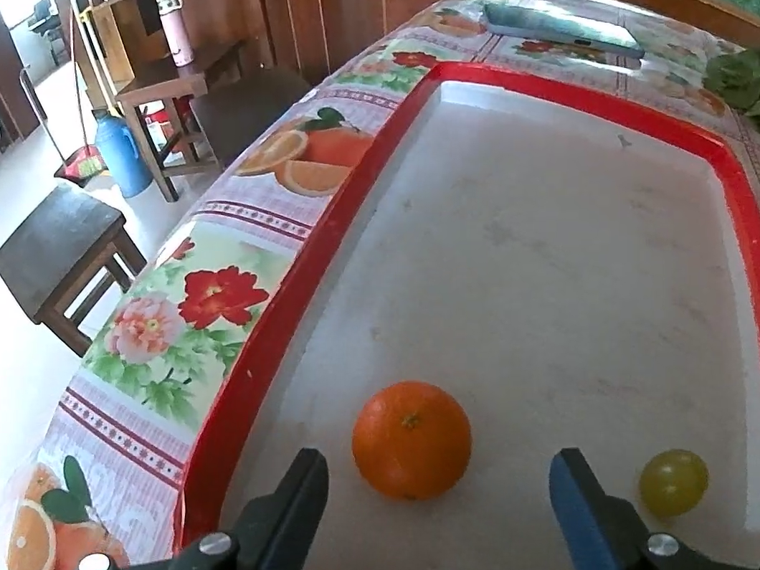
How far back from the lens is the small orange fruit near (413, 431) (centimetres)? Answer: 12.0 centimetres
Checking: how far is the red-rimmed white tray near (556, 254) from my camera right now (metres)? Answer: 0.196 metres
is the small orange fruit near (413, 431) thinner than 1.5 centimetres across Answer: no
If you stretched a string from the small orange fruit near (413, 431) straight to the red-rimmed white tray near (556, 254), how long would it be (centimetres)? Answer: 11.8 centimetres
